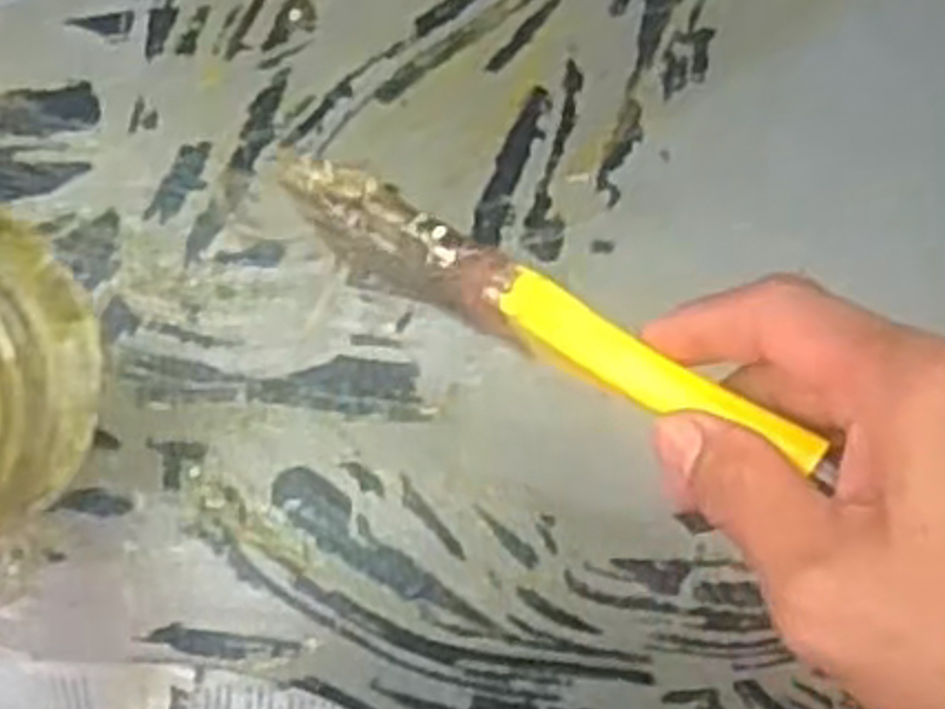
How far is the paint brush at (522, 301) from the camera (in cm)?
35.9
